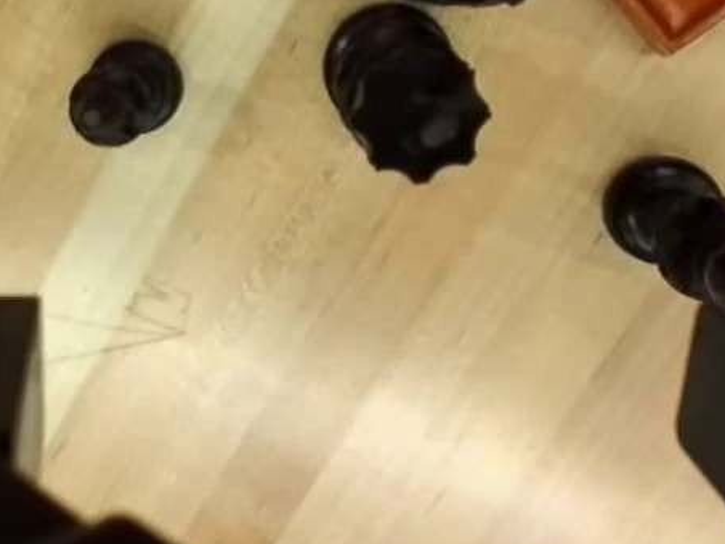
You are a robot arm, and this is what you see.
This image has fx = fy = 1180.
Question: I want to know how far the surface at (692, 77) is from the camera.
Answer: Around 34.6 cm.

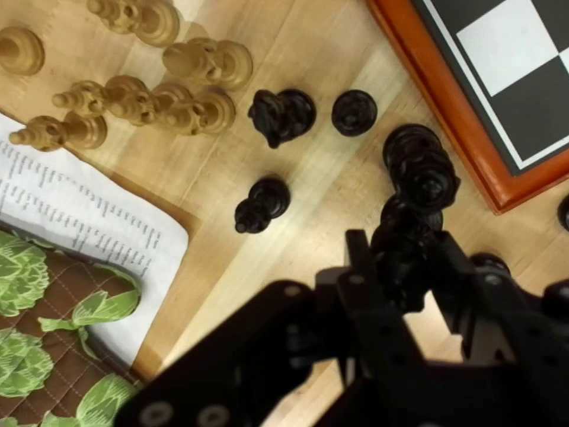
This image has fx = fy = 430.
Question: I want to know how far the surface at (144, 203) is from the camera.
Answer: Around 31.4 cm.

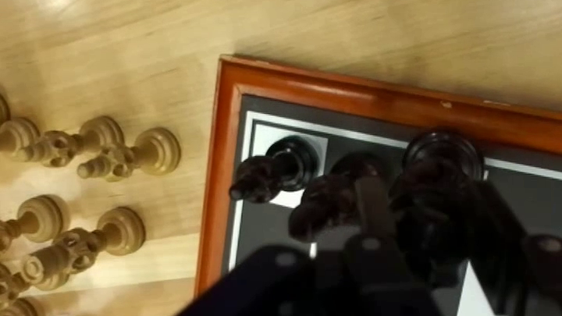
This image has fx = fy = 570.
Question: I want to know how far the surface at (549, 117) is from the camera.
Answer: Around 25.4 cm.

